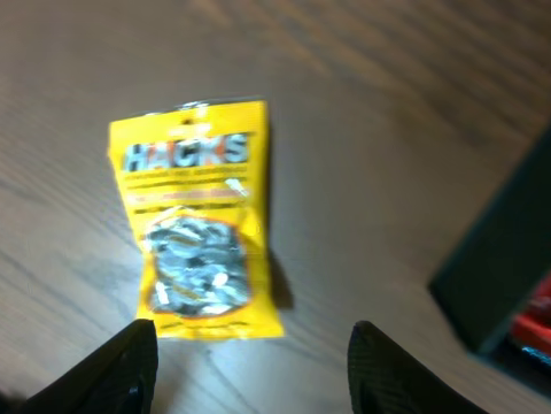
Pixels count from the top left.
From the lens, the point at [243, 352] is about 29.0 centimetres away.
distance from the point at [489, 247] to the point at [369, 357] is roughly 17.1 centimetres
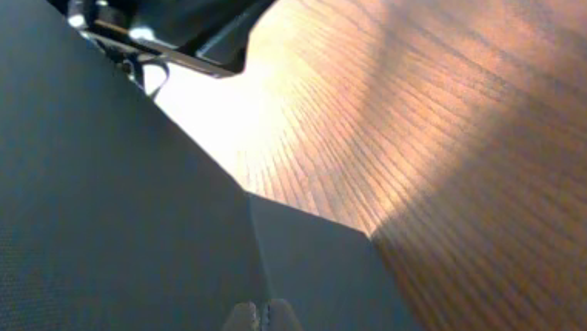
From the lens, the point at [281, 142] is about 49.1 centimetres away.
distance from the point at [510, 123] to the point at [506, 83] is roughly 2.2 centimetres
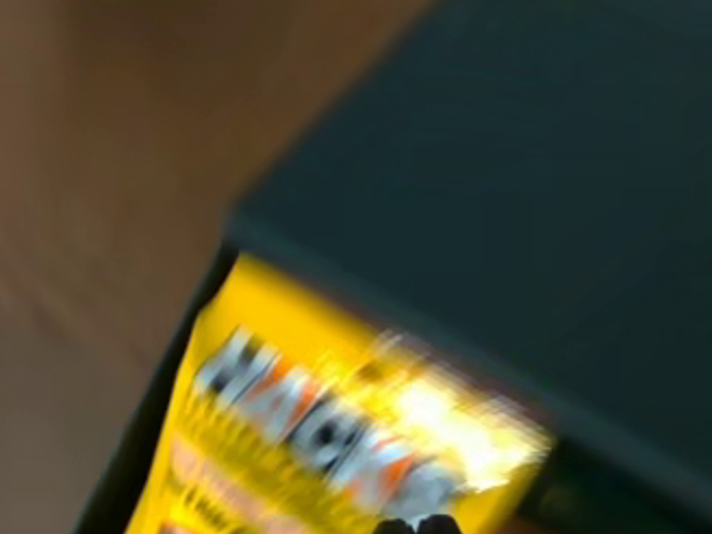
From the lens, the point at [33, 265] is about 37.4 centimetres away.
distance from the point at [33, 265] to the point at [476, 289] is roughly 26.0 centimetres
